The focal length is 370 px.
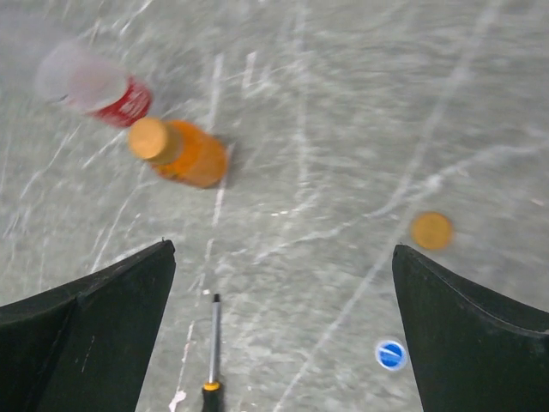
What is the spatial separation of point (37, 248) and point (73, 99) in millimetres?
245

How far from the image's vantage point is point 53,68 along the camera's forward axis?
1.030 ft

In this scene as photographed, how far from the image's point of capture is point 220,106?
1.476ft

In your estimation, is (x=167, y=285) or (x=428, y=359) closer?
(x=428, y=359)

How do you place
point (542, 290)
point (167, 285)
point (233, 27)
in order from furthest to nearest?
point (233, 27) > point (542, 290) > point (167, 285)

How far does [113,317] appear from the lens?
0.340 feet

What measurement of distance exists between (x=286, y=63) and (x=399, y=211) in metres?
0.21

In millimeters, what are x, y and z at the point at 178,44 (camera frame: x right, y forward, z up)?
(-119, 468, 201)

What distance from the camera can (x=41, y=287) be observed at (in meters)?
0.50

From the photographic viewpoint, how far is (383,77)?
40.4 cm

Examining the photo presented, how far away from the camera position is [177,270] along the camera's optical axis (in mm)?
451

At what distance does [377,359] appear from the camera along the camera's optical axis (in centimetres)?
39.0

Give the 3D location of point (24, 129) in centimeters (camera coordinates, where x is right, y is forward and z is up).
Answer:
(-33.7, 51.7, 10.4)

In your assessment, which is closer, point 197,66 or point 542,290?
point 542,290

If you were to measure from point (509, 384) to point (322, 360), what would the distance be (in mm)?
367

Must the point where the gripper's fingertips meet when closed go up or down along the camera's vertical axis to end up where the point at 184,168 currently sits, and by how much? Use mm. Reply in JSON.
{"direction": "up", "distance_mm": 54}

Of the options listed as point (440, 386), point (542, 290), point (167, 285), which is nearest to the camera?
point (440, 386)

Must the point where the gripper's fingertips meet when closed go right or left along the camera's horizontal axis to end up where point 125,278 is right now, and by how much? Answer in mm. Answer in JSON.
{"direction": "left", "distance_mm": 46}

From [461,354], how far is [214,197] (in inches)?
15.01

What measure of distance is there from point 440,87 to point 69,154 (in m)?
0.46

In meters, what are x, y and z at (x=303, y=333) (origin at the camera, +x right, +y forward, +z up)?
(0.032, 0.411, -0.141)

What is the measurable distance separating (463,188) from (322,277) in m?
0.18

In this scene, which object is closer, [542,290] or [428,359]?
[428,359]

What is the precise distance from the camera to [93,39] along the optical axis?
1.637 feet

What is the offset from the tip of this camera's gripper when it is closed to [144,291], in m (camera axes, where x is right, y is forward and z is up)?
(-0.045, -0.025, -0.010)

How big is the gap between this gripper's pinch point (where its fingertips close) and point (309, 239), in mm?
269

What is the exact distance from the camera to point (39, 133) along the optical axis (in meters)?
0.51
